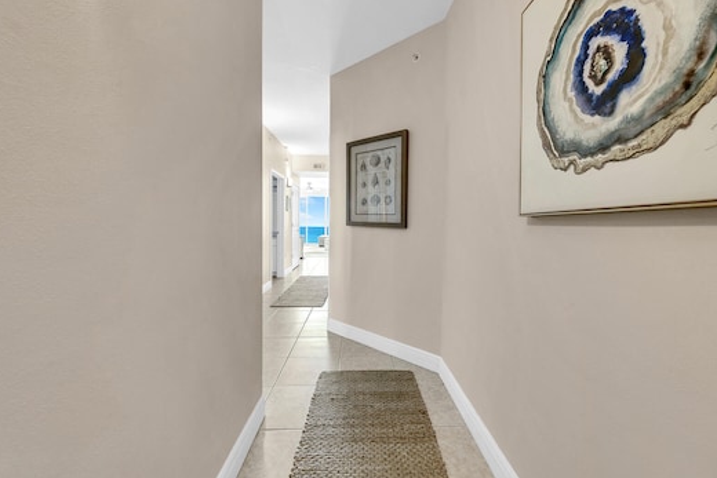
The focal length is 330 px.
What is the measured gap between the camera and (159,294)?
907 mm

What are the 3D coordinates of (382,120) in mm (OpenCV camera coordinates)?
(209, -1005, 2741)

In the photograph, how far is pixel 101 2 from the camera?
661mm

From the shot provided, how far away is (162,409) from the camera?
942 millimetres

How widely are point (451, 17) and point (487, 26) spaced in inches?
26.3

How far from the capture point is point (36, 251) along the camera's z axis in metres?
0.56

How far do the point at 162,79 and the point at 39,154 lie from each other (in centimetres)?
45

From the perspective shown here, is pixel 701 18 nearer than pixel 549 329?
Yes

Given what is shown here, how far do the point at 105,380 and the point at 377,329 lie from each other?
7.69ft

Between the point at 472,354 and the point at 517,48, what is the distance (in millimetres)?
1479

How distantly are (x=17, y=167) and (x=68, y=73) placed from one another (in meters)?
0.20

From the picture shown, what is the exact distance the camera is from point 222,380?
136 cm

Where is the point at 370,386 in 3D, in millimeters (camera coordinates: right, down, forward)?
(83, 969, 2254)

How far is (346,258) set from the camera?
318cm

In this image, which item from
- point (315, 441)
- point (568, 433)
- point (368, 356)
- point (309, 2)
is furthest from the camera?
point (368, 356)

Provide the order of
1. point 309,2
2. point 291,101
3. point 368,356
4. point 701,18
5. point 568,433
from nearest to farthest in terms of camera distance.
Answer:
point 701,18 < point 568,433 < point 309,2 < point 368,356 < point 291,101

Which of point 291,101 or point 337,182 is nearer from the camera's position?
point 337,182

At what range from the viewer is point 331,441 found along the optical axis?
172cm

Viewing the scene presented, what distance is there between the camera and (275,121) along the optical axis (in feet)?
16.3

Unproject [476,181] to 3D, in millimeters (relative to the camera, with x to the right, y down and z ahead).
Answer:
(634, -314, 1747)

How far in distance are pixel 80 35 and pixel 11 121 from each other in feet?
0.75

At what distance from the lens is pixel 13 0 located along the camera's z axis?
494 mm
